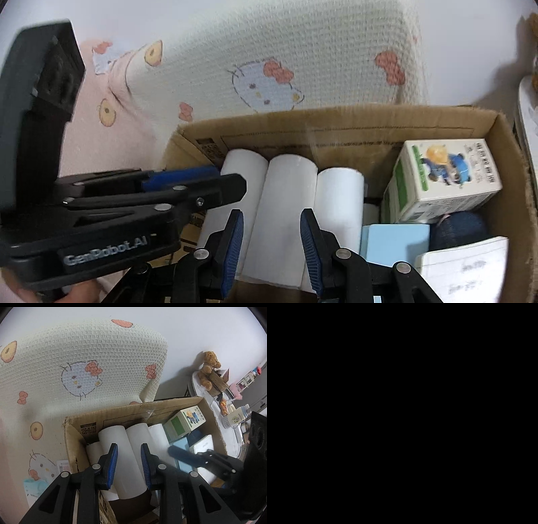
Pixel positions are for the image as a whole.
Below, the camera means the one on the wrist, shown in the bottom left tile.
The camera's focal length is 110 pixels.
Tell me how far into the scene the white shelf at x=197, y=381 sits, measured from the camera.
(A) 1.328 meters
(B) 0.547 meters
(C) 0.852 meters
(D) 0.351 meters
(B) 0.547 meters
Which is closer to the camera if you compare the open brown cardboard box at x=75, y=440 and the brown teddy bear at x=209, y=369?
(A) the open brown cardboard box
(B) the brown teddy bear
(A) the open brown cardboard box
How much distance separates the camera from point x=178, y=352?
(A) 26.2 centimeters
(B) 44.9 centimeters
(B) 44.9 centimeters
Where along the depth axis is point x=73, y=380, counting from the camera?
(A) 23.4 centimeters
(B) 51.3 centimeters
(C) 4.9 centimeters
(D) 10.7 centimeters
(A) 23.4 centimeters
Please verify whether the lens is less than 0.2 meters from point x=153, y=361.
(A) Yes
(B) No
(B) No
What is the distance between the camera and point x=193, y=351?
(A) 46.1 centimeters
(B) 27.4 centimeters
(A) 46.1 centimeters
